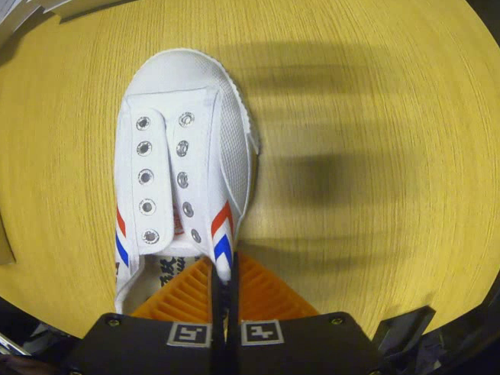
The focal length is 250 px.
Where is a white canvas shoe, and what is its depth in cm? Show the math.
Location: (186, 149)
Endpoints: (114, 181), (252, 181)
Span in the image = 252 - 114 = 138 px
Real span ≈ 8.1 cm
Depth = focal length × real span / span in the image = 250 × 8.1 / 138 = 14.7 cm
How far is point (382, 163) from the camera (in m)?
0.161
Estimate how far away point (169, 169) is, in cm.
13.8
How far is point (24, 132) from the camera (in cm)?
22.6
